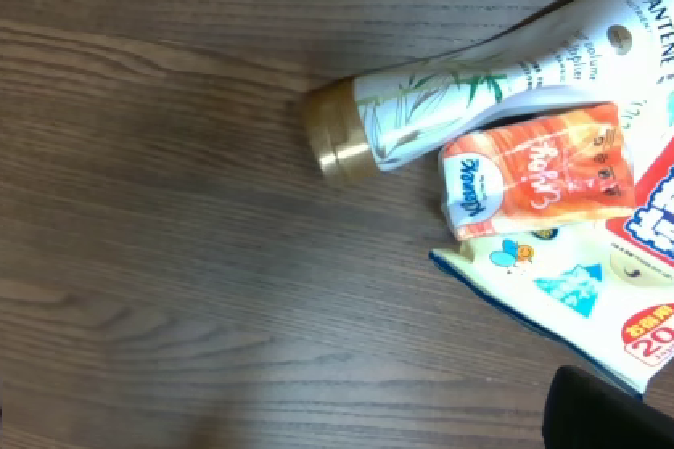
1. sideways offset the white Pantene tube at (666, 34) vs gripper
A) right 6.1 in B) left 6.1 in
A)
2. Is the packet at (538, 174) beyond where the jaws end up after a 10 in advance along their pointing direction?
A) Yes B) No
B)
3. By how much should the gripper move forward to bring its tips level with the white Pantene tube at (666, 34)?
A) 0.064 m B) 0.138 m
B)
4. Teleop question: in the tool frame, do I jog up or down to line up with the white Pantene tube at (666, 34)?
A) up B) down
A)
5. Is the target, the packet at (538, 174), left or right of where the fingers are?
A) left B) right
B)
